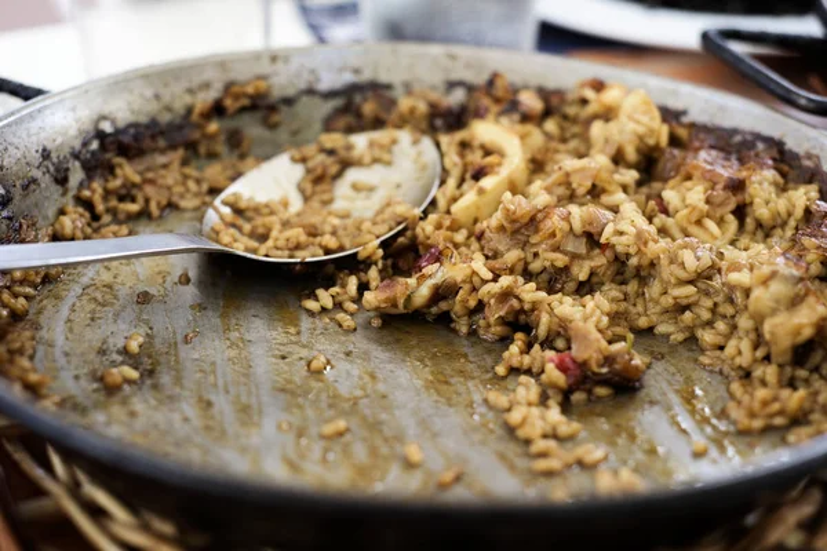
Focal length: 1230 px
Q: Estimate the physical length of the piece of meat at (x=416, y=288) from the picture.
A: 3.5 centimeters
